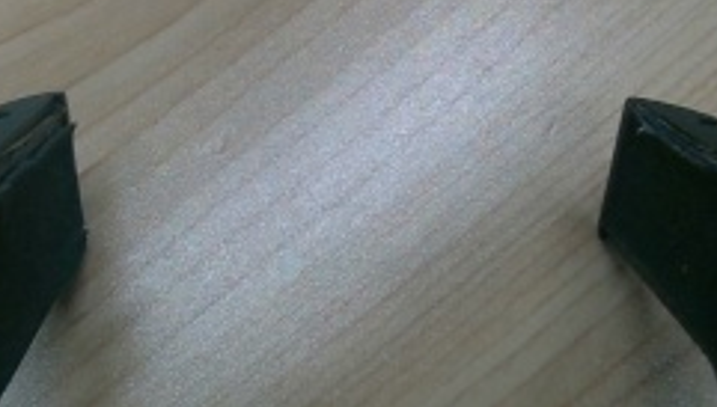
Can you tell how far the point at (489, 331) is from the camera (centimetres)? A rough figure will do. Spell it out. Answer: ten centimetres
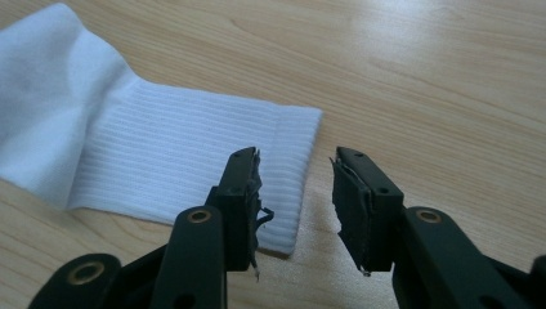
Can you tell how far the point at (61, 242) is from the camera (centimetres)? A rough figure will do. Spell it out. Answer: twelve centimetres
